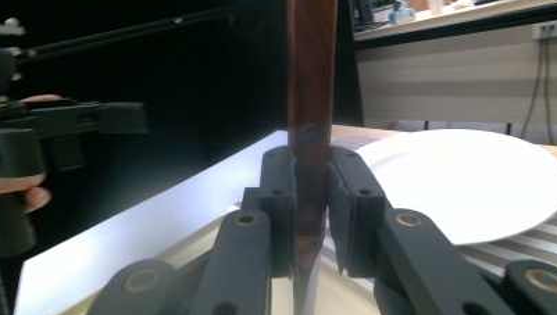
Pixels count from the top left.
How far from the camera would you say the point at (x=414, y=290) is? 5 cm
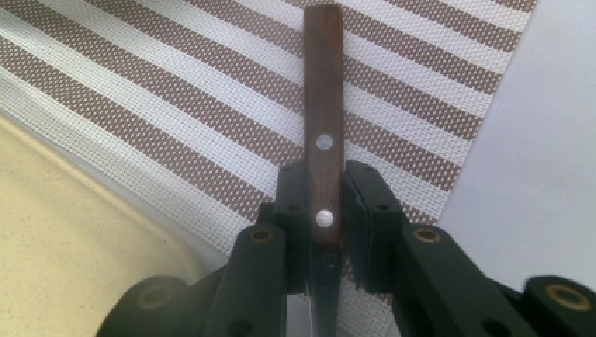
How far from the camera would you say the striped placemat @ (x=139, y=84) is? 13 cm
